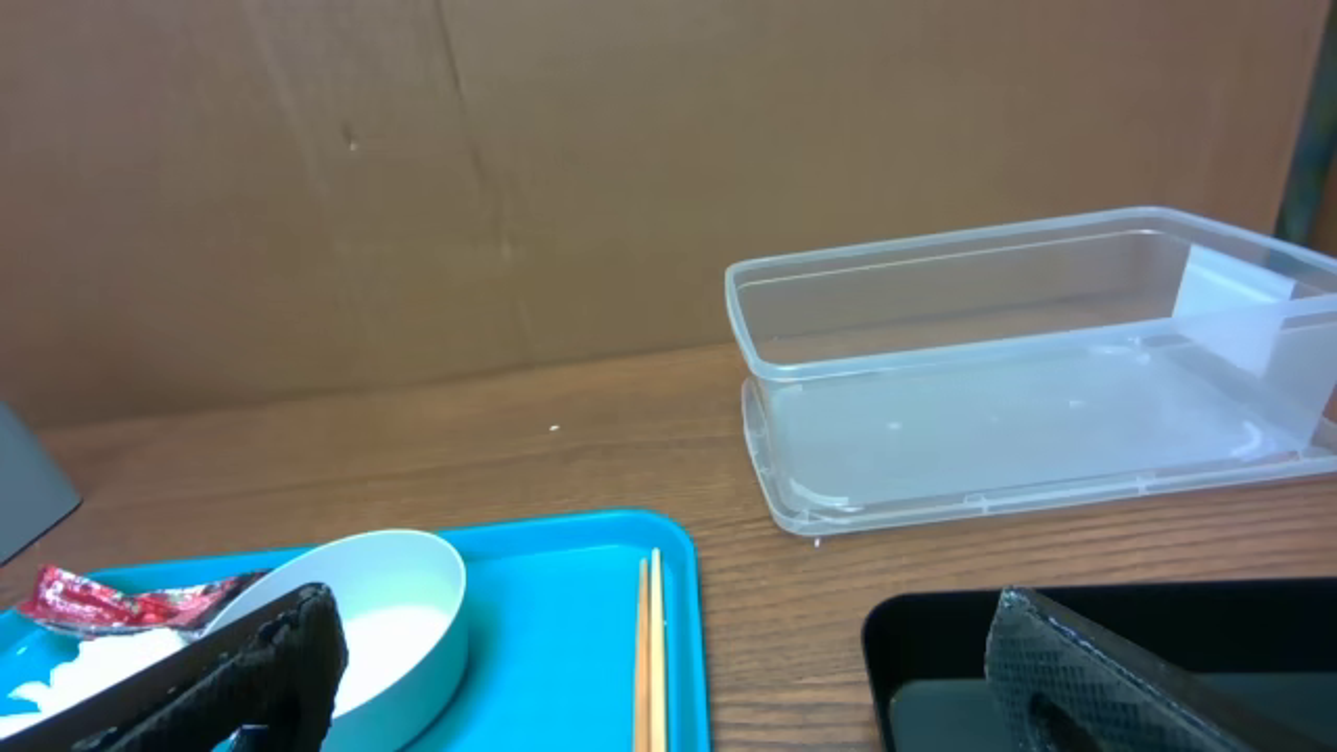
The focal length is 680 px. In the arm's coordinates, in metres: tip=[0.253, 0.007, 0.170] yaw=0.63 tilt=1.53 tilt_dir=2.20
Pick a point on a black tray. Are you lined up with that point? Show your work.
Black tray: at (1246, 633)
Spot straight below the gripper: below the picture
Error right in the picture ≈ 0.200 m
Error up in the picture ≈ 0.115 m
Picture right, in the arm's axes = (cos(yaw), sin(yaw)) = (cos(0.63), sin(0.63)) = (0.808, 0.589)
Picture up, in the arm's axes = (-sin(yaw), cos(yaw)) = (-0.589, 0.808)
Move = error right × picture right + error up × picture up = 0.200 × (0.808, 0.589) + 0.115 × (-0.589, 0.808) = (0.094, 0.211) m
Target = tip + move = (0.253, 0.007) + (0.094, 0.211) = (0.347, 0.218) m
Length of the move = √(0.094² + 0.211²) = 0.231 m
Lined up (within 0.02 m)? 0.231 ≥ 0.02, so no
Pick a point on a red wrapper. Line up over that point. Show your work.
Red wrapper: at (76, 606)
Spot straight below the gripper: below the picture
Error right in the picture ≈ -0.349 m
Error up in the picture ≈ 0.201 m
Picture right, in the arm's axes = (cos(yaw), sin(yaw)) = (cos(0.63), sin(0.63)) = (0.808, 0.589)
Picture up, in the arm's axes = (-sin(yaw), cos(yaw)) = (-0.589, 0.808)
Move = error right × picture right + error up × picture up = -0.349 × (0.808, 0.589) + 0.201 × (-0.589, 0.808) = (-0.400, -0.043) m
Target = tip + move = (0.253, 0.007) + (-0.400, -0.043) = (-0.147, -0.036) m
Length of the move = √((-0.400)² + (-0.043)²) = 0.402 m
Already lined up (within 0.02 m)? 0.402 ≥ 0.02, so no
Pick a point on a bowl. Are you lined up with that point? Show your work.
Bowl: at (391, 571)
Spot straight below the gripper: below the picture
Error right in the picture ≈ -0.168 m
Error up in the picture ≈ 0.202 m
Picture right, in the arm's axes = (cos(yaw), sin(yaw)) = (cos(0.63), sin(0.63)) = (0.808, 0.589)
Picture up, in the arm's axes = (-sin(yaw), cos(yaw)) = (-0.589, 0.808)
Move = error right × picture right + error up × picture up = -0.168 × (0.808, 0.589) + 0.202 × (-0.589, 0.808) = (-0.255, 0.064) m
Target = tip + move = (0.253, 0.007) + (-0.255, 0.064) = (-0.002, 0.071) m
Length of the move = √((-0.255)² + 0.064²) = 0.263 m
Lined up (within 0.02 m)? 0.263 ≥ 0.02, so no
